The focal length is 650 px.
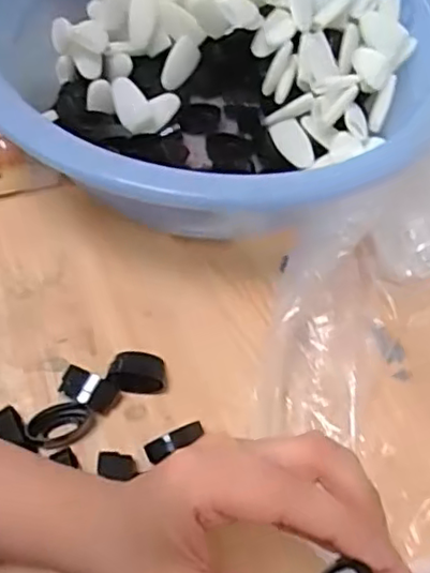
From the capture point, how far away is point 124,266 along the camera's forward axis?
0.445 m

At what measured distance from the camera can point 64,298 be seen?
43.6 cm

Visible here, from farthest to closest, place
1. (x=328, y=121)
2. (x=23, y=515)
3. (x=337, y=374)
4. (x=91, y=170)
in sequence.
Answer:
(x=328, y=121)
(x=337, y=374)
(x=91, y=170)
(x=23, y=515)

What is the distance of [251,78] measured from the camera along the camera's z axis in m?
0.524

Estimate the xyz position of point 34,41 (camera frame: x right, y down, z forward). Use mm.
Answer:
(-150, -208, 561)

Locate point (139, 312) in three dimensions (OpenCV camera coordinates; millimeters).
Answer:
(-48, 16, 428)

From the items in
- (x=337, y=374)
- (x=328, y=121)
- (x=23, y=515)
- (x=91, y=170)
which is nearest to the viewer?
(x=23, y=515)

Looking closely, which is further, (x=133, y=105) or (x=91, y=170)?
(x=133, y=105)

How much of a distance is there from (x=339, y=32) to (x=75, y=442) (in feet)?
1.257

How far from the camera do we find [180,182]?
1.174 feet

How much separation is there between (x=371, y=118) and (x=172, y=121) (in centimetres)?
16.0

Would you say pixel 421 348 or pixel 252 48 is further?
pixel 252 48

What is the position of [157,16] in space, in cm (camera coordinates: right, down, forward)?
(-4.6, -21.7, 52.3)

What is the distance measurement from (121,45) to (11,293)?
23.0 cm

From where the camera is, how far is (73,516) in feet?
0.929

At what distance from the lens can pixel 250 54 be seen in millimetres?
520

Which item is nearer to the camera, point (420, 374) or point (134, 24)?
point (420, 374)

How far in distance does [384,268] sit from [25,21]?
35.6cm

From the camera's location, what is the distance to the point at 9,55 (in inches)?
22.33

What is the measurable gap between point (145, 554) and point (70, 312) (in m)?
0.212

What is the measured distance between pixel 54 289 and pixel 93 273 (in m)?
0.027

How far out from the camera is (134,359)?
15.77 inches

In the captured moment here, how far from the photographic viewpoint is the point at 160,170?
0.359m
